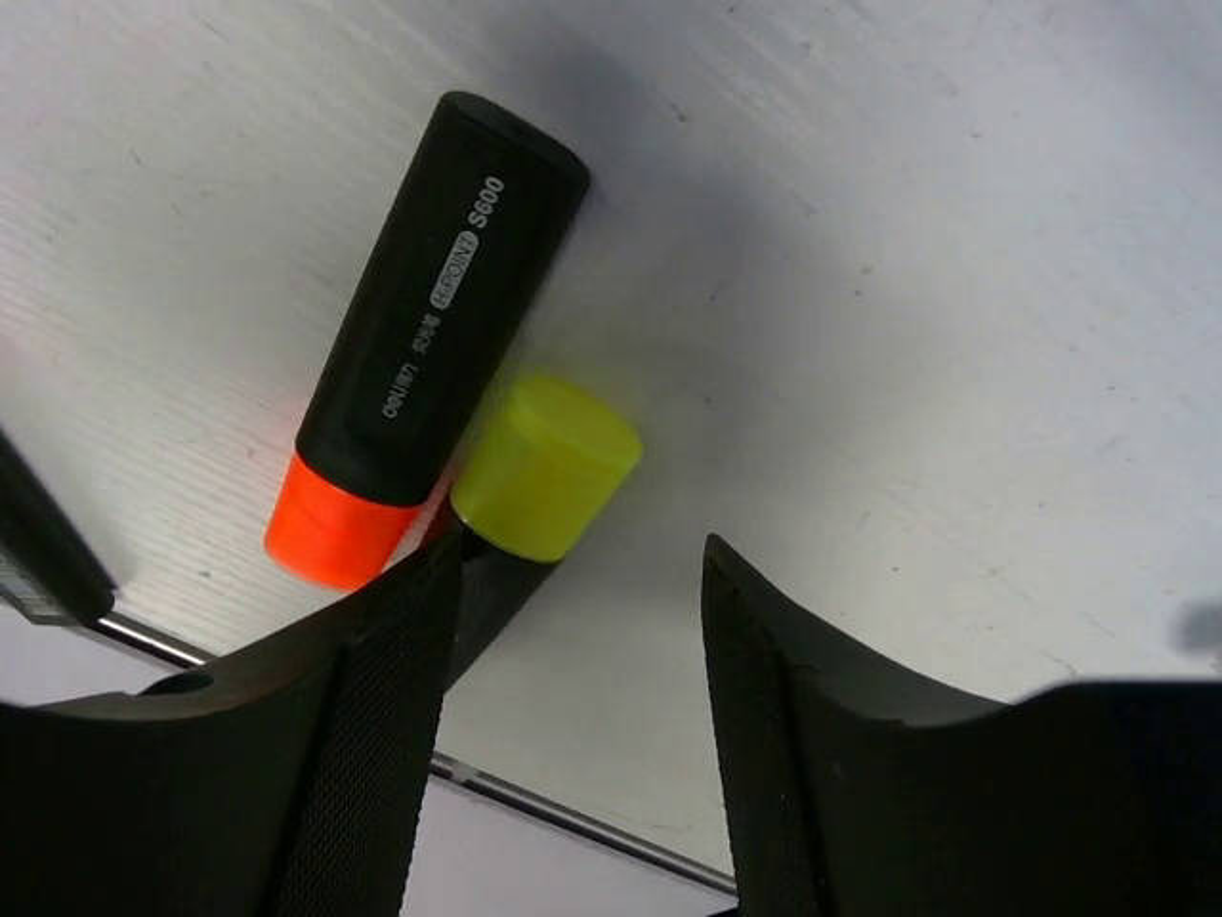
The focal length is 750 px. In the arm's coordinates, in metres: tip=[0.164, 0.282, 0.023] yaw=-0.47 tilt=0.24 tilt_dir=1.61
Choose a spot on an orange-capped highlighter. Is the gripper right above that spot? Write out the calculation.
Orange-capped highlighter: pixel (489, 195)
Where the gripper would land: (581, 547)
Error right in the picture ≈ -0.012 m
Error up in the picture ≈ 0.070 m
Picture right, in the arm's axes = (cos(yaw), sin(yaw)) = (cos(-0.47), sin(-0.47)) = (0.892, -0.453)
Picture up, in the arm's axes = (-sin(yaw), cos(yaw)) = (0.453, 0.892)
Move = error right × picture right + error up × picture up = -0.012 × (0.892, -0.453) + 0.070 × (0.453, 0.892) = (0.021, 0.068) m
Target = tip + move = (0.164, 0.282) + (0.021, 0.068) = (0.185, 0.350) m
Length of the move = √(0.021² + 0.068²) = 0.071 m
Lined up (within 0.02 m)? 0.071 ≥ 0.02, so no
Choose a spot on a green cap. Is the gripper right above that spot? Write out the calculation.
Green cap: pixel (554, 453)
Where the gripper would land: (581, 547)
Error right in the picture ≈ -0.005 m
Error up in the picture ≈ 0.025 m
Picture right, in the arm's axes = (cos(yaw), sin(yaw)) = (cos(-0.47), sin(-0.47)) = (0.892, -0.453)
Picture up, in the arm's axes = (-sin(yaw), cos(yaw)) = (0.453, 0.892)
Move = error right × picture right + error up × picture up = -0.005 × (0.892, -0.453) + 0.025 × (0.453, 0.892) = (0.007, 0.025) m
Target = tip + move = (0.164, 0.282) + (0.007, 0.025) = (0.171, 0.307) m
Length of the move = √(0.007² + 0.025²) = 0.026 m
Lined up (within 0.02 m)? 0.026 ≥ 0.02, so no
